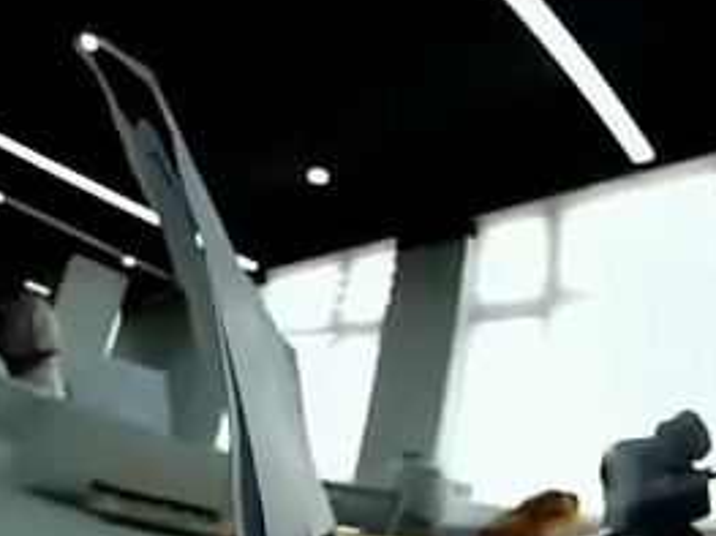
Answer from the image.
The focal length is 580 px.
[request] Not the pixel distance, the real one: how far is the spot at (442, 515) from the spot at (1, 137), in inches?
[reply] Approximately 148.3 inches
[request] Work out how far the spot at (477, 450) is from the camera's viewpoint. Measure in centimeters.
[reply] Approximately 292.5 centimeters
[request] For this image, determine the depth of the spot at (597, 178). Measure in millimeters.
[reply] Approximately 3032 millimeters
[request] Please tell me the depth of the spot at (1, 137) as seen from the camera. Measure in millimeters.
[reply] Approximately 3500 millimeters
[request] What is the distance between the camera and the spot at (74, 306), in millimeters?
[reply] Approximately 5215 millimeters
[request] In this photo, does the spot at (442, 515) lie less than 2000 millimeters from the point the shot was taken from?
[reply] No
